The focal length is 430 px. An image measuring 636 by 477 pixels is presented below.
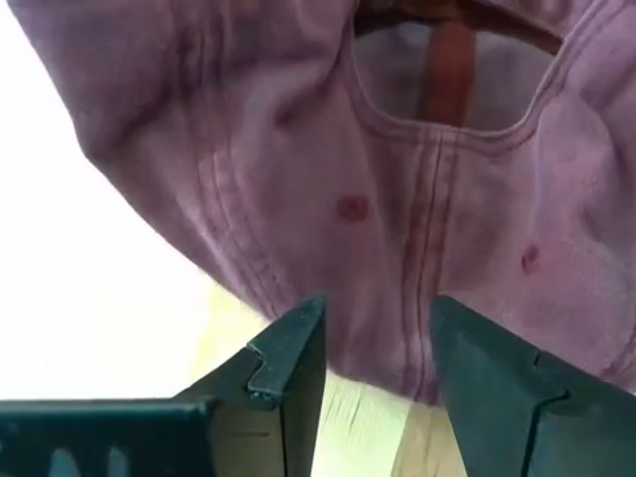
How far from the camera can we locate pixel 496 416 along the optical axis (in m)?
0.068

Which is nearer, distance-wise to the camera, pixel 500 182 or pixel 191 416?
pixel 191 416

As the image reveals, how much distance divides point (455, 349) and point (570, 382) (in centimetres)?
2.6

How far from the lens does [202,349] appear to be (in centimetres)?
14.6

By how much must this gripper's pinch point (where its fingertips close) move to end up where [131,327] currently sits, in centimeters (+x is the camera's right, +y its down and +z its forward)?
(-8.2, 1.1, 4.3)

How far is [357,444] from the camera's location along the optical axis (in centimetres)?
13.2

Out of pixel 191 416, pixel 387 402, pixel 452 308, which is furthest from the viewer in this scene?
pixel 387 402

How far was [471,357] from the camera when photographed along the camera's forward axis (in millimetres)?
77

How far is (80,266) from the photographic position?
0.159 meters

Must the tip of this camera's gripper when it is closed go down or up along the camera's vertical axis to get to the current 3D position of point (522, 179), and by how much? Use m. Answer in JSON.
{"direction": "up", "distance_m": 0.040}

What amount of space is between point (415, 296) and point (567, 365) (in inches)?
2.66

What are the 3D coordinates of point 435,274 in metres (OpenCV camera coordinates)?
(0.037, 0.012, 0.134)

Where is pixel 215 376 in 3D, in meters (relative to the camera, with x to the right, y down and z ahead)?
(-0.016, 0.021, 0.067)

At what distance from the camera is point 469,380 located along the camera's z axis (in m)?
0.078

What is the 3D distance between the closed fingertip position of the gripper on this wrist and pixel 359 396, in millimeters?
41

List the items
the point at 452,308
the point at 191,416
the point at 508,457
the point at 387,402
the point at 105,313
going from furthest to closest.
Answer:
1. the point at 105,313
2. the point at 387,402
3. the point at 452,308
4. the point at 508,457
5. the point at 191,416

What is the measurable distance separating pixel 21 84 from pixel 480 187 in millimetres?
183

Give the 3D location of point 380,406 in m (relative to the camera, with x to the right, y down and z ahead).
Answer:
(0.020, 0.053, 0.134)

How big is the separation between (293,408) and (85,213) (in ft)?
0.426

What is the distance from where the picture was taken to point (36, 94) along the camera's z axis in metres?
0.177

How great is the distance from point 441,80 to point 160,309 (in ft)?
0.423

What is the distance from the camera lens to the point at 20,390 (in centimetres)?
15.3

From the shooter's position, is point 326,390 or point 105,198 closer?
point 326,390

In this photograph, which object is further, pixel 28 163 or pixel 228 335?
pixel 28 163

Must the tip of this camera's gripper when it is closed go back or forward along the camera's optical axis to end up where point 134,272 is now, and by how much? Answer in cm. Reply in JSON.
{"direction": "forward", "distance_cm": 4.7}

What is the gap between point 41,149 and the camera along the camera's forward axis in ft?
0.564

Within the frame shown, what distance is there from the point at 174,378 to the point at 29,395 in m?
0.051
